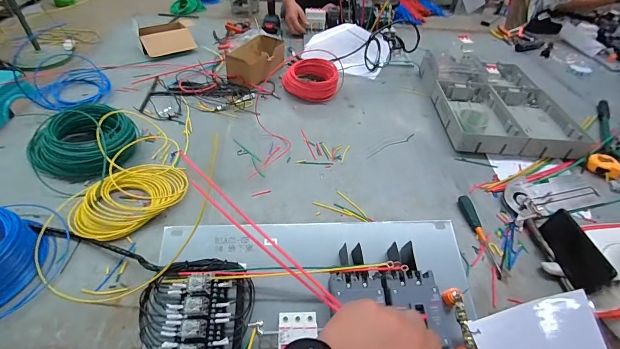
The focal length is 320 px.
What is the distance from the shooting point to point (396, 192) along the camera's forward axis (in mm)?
767

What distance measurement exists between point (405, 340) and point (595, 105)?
49.04 inches

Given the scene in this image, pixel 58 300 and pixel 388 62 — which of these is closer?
pixel 58 300

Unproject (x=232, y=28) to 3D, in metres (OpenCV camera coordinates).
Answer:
(-0.330, -0.622, 1.376)

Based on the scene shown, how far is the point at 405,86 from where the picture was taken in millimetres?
1097

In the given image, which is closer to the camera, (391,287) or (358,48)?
(391,287)

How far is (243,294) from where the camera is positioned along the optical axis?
20.08 inches

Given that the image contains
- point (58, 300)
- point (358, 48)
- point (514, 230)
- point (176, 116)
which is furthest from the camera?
point (358, 48)

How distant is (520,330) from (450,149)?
463 mm

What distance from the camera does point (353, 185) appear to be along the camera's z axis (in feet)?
2.521

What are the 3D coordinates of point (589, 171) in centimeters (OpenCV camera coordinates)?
(73.3, -0.9, 84.8)

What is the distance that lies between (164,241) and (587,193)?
947mm

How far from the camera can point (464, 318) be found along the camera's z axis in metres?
0.496

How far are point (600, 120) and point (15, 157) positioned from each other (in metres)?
1.641

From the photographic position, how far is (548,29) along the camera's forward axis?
179.9cm

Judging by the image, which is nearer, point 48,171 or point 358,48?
point 48,171

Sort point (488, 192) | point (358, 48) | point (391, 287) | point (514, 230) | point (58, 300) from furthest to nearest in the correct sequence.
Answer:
point (358, 48)
point (488, 192)
point (514, 230)
point (58, 300)
point (391, 287)

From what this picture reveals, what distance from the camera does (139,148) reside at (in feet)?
2.757

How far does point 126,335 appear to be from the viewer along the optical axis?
497 mm

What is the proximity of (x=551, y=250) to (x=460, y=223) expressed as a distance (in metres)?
0.168

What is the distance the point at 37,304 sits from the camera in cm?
52.6

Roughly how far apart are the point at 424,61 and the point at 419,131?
1.197 feet

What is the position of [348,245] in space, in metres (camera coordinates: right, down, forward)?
(0.069, 0.128, 0.577)
